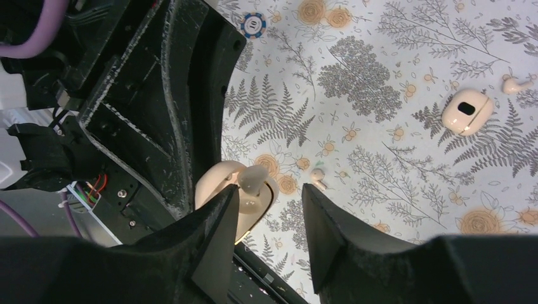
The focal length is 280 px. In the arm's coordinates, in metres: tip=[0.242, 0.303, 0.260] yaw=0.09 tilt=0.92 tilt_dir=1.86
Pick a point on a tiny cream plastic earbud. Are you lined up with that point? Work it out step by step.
Tiny cream plastic earbud: at (316, 174)
Where the gripper would land if it went straight down: (276, 186)
Offset right in the picture ≈ 0.000 m
Offset up in the picture ≈ -0.005 m (measured parallel to the ground, though from here the point appears above the landing spot)
Picture right, in the arm's axes = (cos(yaw), sin(yaw)) = (cos(0.09), sin(0.09)) = (0.996, 0.090)
Picture up, in the arm's axes = (-sin(yaw), cos(yaw)) = (-0.090, 0.996)
Move = offset right × picture right + offset up × picture up = 0.000 × (0.996, 0.090) + (-0.005) × (-0.090, 0.996) = (0.000, -0.005) m
Goal = tip + move = (0.242, 0.303) + (0.000, -0.005) = (0.242, 0.298) m
Length of the move = √(0.000² + (-0.005)²) = 0.005 m
Lined up (within 0.02 m)? 0.005 < 0.02, so yes
